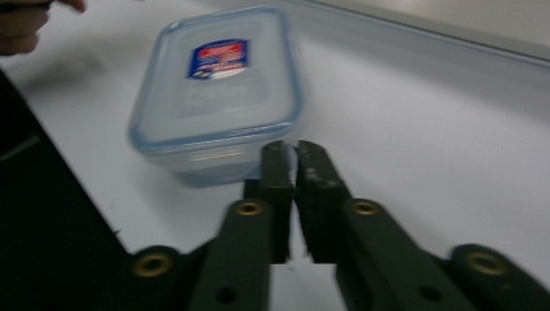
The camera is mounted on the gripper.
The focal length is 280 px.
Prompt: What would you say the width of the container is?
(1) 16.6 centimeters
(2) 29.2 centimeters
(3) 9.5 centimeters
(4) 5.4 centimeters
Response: 3

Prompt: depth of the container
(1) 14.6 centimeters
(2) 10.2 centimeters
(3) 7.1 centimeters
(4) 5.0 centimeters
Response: 1

